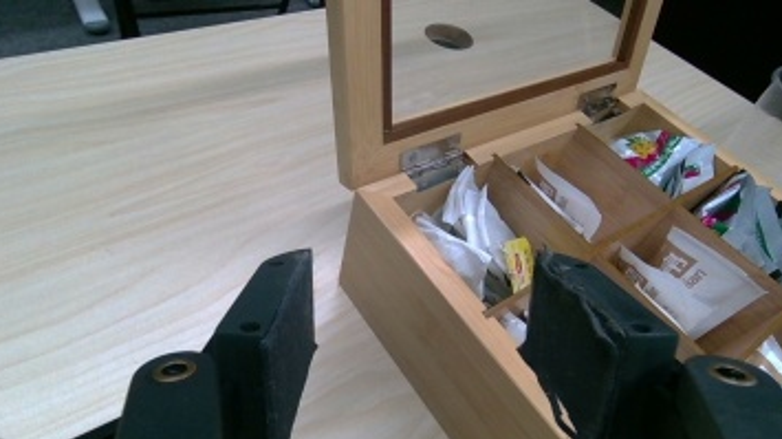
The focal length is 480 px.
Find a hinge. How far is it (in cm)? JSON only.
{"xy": [432, 162], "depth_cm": 23.6}
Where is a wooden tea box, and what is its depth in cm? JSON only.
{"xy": [487, 84], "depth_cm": 24.6}
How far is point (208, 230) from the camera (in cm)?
27.9
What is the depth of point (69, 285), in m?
0.243
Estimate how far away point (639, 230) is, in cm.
24.1
